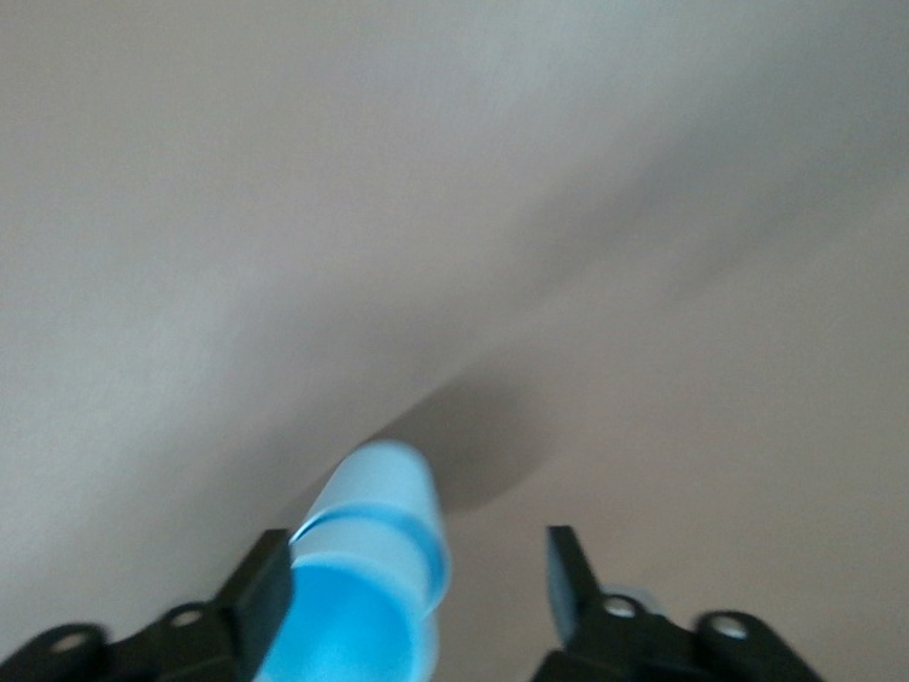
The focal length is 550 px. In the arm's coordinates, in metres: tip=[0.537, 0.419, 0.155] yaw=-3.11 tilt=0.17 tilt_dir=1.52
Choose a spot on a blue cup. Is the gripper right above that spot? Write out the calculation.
Blue cup: pixel (367, 547)
Going straight down, the gripper lands at: (439, 370)
Gap right in the picture ~ -0.019 m
Gap up in the picture ~ -0.015 m
Picture right, in the arm's axes = (cos(yaw), sin(yaw)) = (cos(-3.11), sin(-3.11)) = (-1.000, -0.032)
Picture up, in the arm's axes = (-sin(yaw), cos(yaw)) = (0.032, -1.000)
Move = gap right * picture right + gap up * picture up = -0.019 * (-1.000, -0.032) + (-0.015) * (0.032, -1.000) = (0.019, 0.016) m
New position = tip + move = (0.537, 0.419) + (0.019, 0.016) = (0.556, 0.435) m
Distance to move = sqrt(0.019**2 + 0.016**2) = 0.025 m
Lined up (within 0.02 m)? 0.025 >= 0.02, so no
